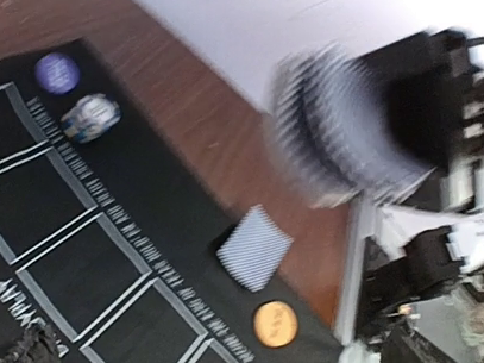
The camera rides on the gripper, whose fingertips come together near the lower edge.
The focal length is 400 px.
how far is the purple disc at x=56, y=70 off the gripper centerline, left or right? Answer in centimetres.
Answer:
17.9 to the left
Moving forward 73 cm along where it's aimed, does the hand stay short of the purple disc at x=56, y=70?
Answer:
no
